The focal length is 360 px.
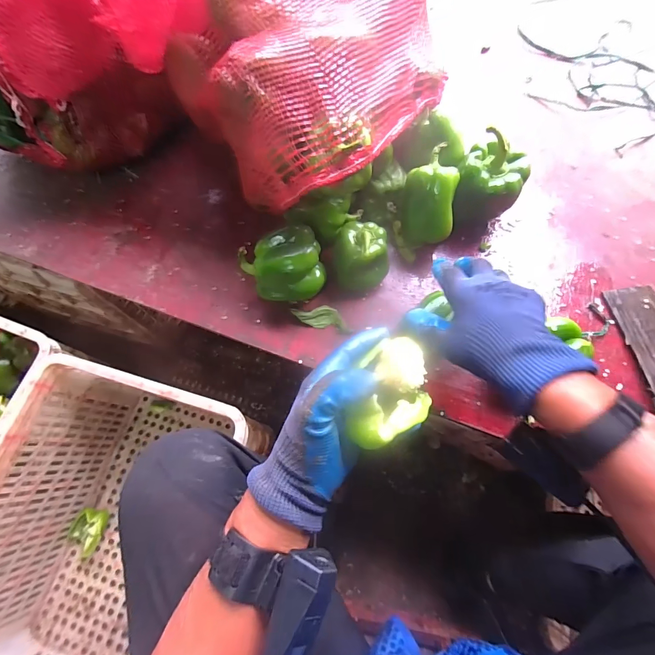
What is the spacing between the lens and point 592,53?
0.635 meters

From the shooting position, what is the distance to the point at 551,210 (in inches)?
20.83

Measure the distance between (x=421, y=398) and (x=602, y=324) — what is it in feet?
1.014

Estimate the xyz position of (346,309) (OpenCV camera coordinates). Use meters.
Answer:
(0.027, -0.025, 0.506)

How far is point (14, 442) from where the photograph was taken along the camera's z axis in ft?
1.774

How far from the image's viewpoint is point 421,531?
690 millimetres

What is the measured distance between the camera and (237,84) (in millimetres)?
348

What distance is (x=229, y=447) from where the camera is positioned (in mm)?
365

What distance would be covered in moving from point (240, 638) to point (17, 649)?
0.703 metres

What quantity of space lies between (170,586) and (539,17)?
3.453 feet

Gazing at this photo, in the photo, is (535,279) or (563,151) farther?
(563,151)

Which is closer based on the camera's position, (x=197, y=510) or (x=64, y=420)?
(x=197, y=510)

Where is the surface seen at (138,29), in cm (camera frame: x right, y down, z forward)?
(-20.6, -32.5, 38.9)

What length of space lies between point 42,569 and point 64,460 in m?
0.214

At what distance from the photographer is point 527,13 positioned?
699mm

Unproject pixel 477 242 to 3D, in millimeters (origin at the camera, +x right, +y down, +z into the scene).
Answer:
(220, -124, 522)

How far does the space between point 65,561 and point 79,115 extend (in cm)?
80.6

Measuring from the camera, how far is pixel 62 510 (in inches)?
26.54

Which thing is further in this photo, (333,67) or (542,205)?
(542,205)

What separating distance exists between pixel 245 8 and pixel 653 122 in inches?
25.20

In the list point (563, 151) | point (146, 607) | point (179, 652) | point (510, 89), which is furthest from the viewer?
point (510, 89)

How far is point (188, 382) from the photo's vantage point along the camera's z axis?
0.826 m

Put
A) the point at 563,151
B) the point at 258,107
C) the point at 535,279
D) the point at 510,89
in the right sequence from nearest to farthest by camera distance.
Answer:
the point at 258,107, the point at 535,279, the point at 563,151, the point at 510,89
